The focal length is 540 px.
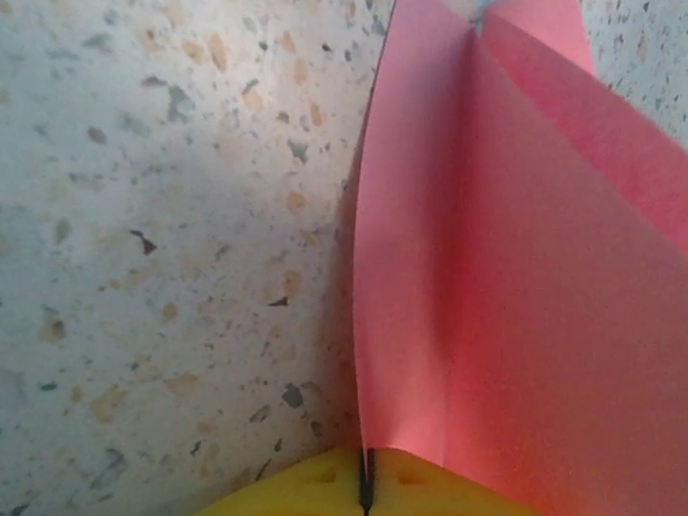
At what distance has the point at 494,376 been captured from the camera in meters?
0.098

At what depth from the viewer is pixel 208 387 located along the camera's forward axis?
0.230 feet

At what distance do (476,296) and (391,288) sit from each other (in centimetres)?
1.9

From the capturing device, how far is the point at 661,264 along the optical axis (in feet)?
0.244

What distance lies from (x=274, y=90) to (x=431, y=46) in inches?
1.13

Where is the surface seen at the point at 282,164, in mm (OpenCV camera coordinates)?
(-8, -12, 69)

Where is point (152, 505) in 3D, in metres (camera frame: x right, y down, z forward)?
(-0.025, 0.032, 0.069)

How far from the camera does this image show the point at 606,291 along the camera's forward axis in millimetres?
80

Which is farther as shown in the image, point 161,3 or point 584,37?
point 584,37

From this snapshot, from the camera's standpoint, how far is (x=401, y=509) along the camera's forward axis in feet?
0.224

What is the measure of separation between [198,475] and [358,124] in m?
0.053

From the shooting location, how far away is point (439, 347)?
0.101 m

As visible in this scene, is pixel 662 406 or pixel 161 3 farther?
pixel 662 406

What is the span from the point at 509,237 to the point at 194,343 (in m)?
0.054

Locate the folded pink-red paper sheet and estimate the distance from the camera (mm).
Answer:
(567, 310), 85 mm

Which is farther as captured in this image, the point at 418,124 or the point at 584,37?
the point at 584,37

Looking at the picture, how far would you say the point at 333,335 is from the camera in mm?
84

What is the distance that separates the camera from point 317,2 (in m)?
0.067
